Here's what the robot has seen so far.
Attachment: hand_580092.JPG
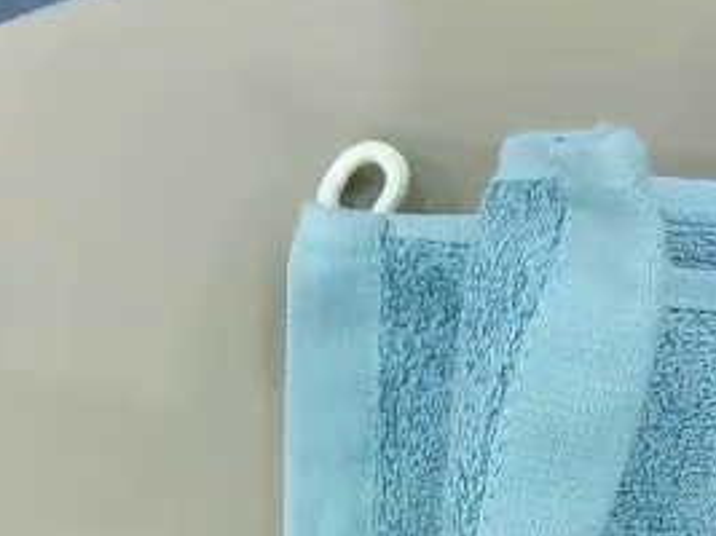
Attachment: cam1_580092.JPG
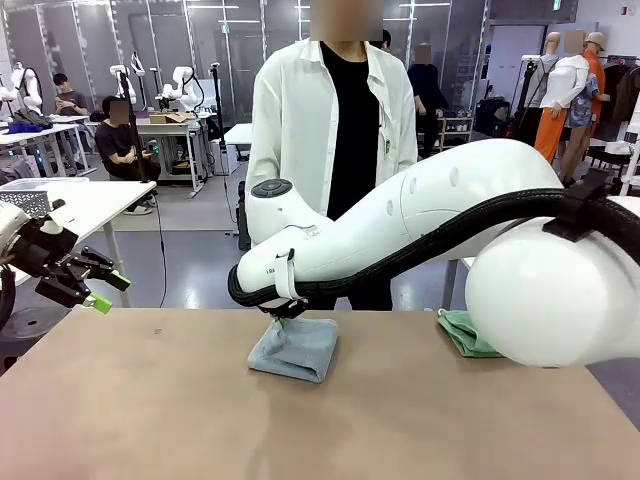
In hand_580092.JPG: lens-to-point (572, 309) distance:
0.127 m
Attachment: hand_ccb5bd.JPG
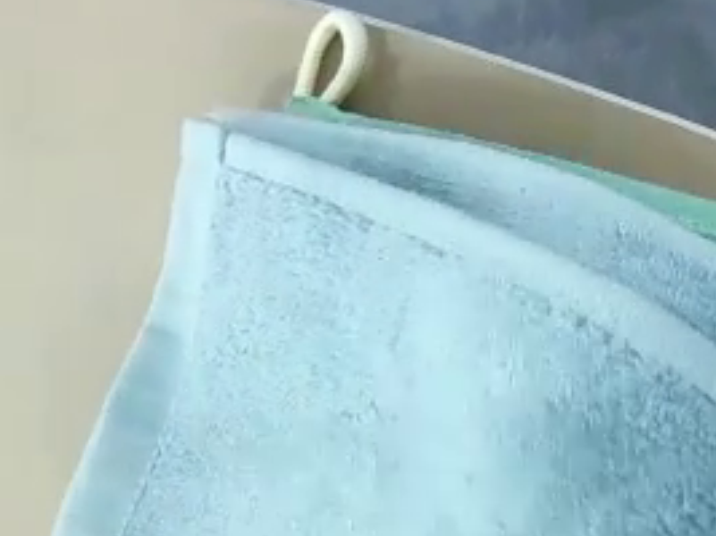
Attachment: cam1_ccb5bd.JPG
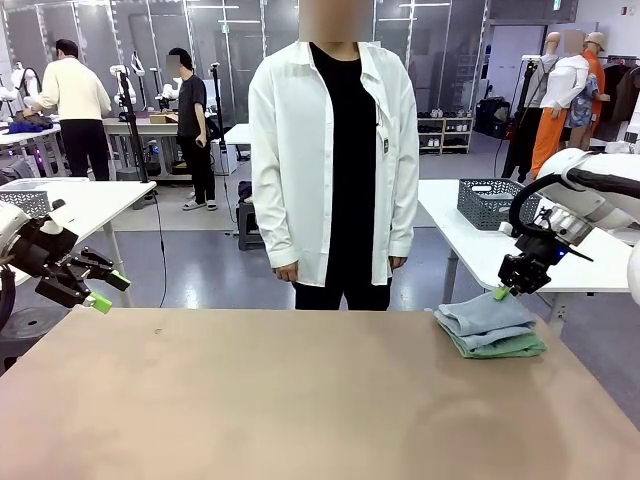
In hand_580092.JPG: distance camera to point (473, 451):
0.129 m
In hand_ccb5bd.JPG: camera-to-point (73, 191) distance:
0.324 m
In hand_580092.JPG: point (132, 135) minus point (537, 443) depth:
0.099 m
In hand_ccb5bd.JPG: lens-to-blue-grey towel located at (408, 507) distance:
0.173 m
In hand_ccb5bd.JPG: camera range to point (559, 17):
1.143 m
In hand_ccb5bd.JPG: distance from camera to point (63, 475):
0.359 m
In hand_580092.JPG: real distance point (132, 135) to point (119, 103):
0.009 m
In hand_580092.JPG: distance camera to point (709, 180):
0.186 m
